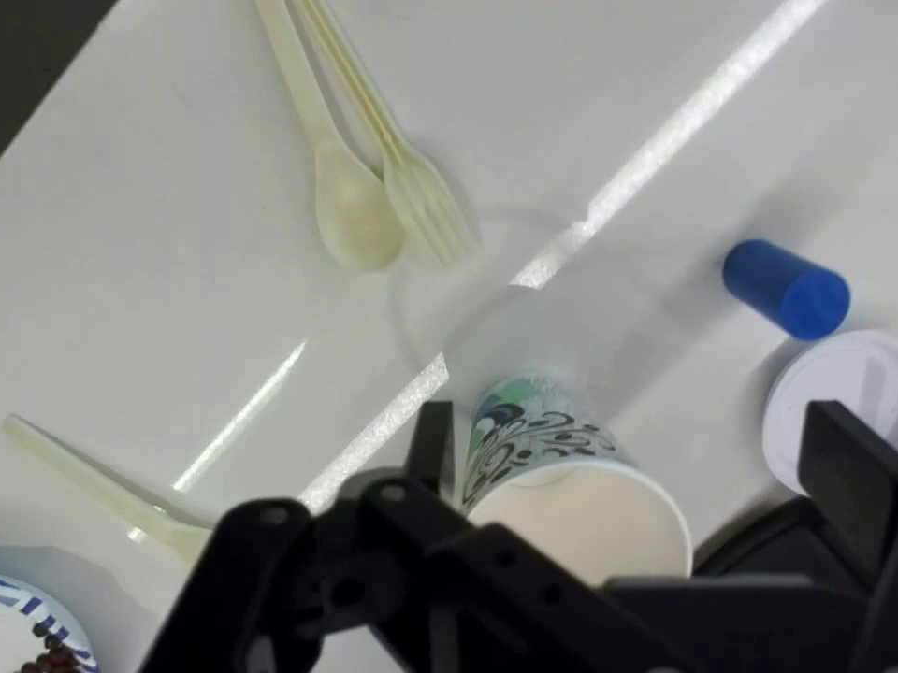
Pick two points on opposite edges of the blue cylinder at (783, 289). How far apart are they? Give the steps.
True span ~ 2.9 cm
Opposite edges: (770, 320), (799, 256)
Span in pixels = sqrt((799 - 770)**2 + (320 - 256)**2) = 70 px
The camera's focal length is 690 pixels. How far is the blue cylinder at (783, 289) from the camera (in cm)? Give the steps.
Distance = focal length * true span / span in pixels = 690 * 2.9 / 70 = 28.6 cm
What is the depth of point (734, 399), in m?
0.354
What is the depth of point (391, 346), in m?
0.326
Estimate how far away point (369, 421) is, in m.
0.339
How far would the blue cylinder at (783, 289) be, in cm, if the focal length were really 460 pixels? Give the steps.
Distance = focal length * true span / span in pixels = 460 * 2.9 / 70 = 19.1 cm
